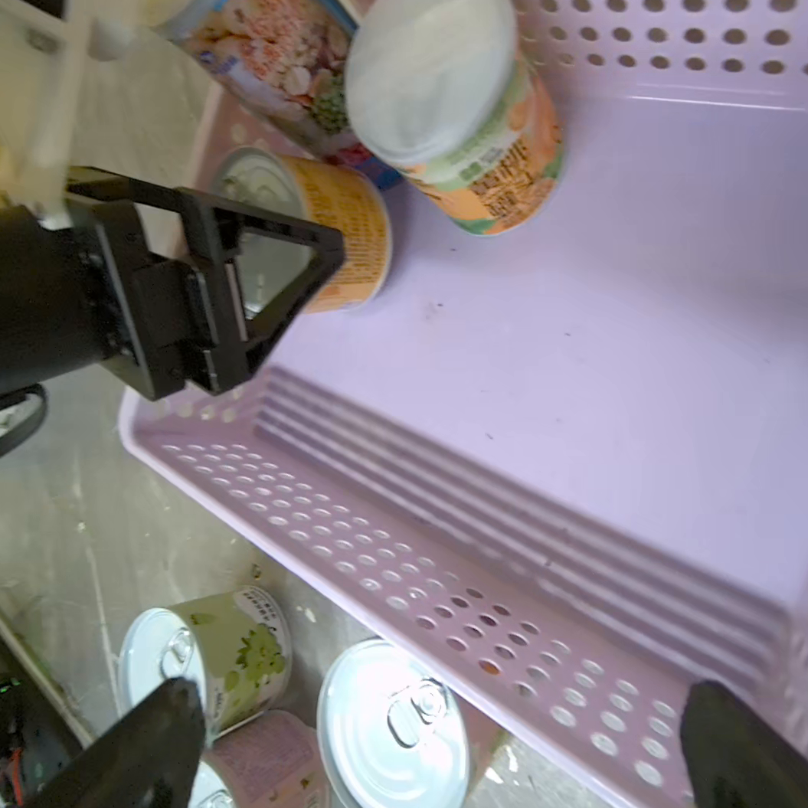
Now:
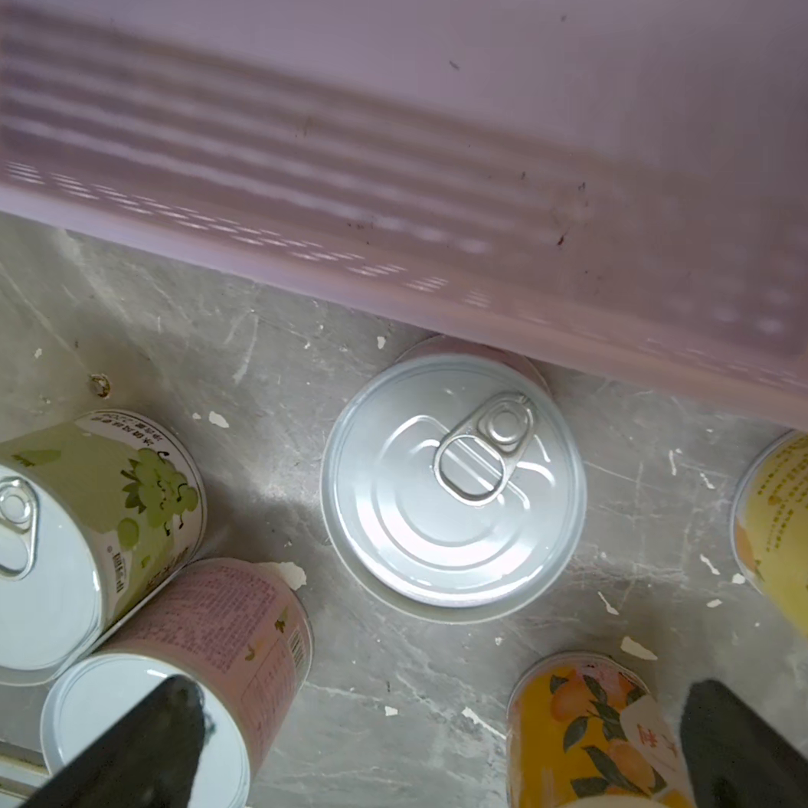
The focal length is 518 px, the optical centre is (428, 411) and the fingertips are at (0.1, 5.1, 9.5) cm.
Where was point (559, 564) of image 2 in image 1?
out of view
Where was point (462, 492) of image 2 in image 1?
[397, 737]
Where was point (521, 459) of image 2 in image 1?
[434, 731]
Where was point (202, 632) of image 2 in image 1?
[250, 766]
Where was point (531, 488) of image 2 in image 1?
[437, 755]
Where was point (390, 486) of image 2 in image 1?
[361, 714]
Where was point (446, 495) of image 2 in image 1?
[389, 736]
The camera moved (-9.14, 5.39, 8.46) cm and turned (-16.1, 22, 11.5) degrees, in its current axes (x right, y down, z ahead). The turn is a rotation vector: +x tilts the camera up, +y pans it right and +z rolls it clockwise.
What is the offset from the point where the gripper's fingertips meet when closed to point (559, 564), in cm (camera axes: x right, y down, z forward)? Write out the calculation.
Same point in image 1: out of view, so can't triangulate
Depth by eye ≈ 15.0 cm
Right of the camera ≈ 3.8 cm
Down from the camera ≈ 4.2 cm
Offset = (right, down, depth) - fingertips = (3.8, 4.2, 15.0) - (0.1, 5.1, 9.5) = (3.7, -0.9, 5.5) cm
Between the fingers? no
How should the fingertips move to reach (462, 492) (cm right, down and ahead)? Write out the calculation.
Same point in image 1: (397, 737)
Lens distortion: small
Corrected for the turn = (397, 737) rotated by (16.1, -22, -11.5) degrees = (252, 595)
Parallax in x = 252 - 462 = -210 px
Pixels from centre = 252 - 428 = -176 px
Depth = (focal length * move right - pixels from centre * move ahead) / parallax = (518 * (-9.14) - (-176) * 8.46) / (-210) = (-4734.52 - (-1488.96)) / (-210) = -3245.56 / (-210) = 15.5 cm
Right of the camera ≈ 1.0 cm
Down from the camera ≈ 2.2 cm
Offset = (right, down, depth) - fingertips = (1.0, 2.2, 15.5) - (0.1, 5.1, 9.5) = (0.9, -2.9, 6.0) cm
Between the fingers? no
